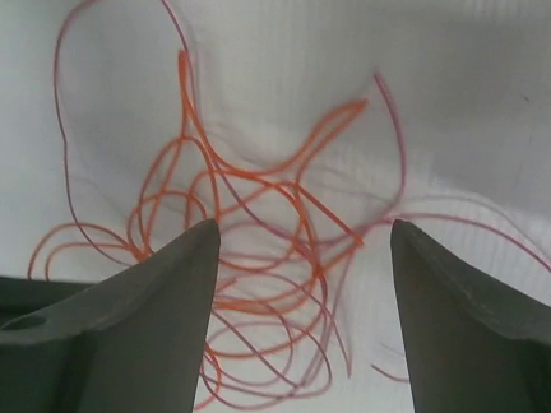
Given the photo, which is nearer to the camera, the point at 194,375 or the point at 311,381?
the point at 194,375

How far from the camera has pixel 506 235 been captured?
16.5 cm

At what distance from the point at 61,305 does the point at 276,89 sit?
123 mm

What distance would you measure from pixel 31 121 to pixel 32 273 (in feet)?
0.353

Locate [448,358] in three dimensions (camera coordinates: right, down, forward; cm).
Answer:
(3.2, 2.8, 9.1)

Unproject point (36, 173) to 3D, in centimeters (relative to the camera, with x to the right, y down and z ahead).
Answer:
(-13.0, -1.8, 27.7)

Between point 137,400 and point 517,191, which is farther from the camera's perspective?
point 517,191

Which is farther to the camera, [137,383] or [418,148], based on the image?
[418,148]

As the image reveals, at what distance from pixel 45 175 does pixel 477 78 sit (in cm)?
22.5

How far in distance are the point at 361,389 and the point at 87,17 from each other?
204 mm

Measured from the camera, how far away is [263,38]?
0.589ft

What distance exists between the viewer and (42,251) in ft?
1.002

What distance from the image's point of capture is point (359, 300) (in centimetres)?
20.7

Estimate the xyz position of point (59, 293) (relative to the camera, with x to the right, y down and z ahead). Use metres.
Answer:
(-0.077, 0.031, 0.185)

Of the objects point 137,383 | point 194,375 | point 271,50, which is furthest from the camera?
point 271,50

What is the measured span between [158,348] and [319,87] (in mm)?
113

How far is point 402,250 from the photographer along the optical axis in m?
0.136

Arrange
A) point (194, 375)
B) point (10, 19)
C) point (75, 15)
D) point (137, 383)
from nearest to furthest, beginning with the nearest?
1. point (137, 383)
2. point (194, 375)
3. point (75, 15)
4. point (10, 19)

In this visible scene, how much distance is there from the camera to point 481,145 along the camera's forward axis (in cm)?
15.7

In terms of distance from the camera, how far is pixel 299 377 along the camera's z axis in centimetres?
24.4

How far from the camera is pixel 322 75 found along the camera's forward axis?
17.4 cm

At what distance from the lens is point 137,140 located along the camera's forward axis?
23.0 centimetres

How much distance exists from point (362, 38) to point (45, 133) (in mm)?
177
